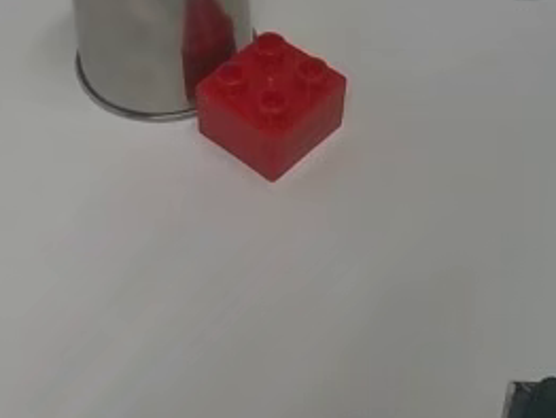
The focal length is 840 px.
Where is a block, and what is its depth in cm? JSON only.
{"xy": [272, 100], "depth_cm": 23.9}
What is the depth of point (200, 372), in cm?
22.0
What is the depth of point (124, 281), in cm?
23.7
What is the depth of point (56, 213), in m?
0.251
